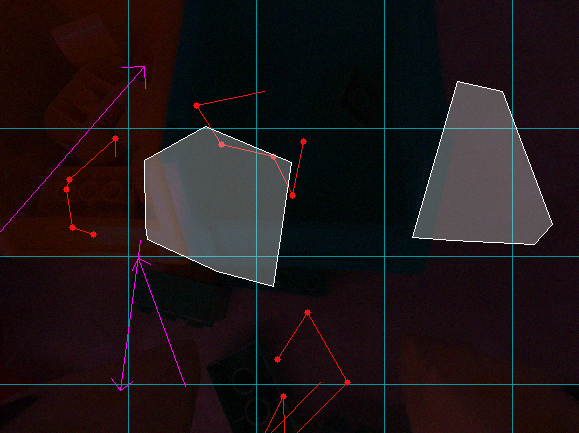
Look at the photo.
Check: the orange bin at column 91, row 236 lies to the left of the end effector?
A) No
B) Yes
B

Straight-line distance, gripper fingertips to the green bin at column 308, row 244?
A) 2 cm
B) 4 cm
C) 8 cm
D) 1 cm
C

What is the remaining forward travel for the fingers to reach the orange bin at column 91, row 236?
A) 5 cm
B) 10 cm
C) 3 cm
B

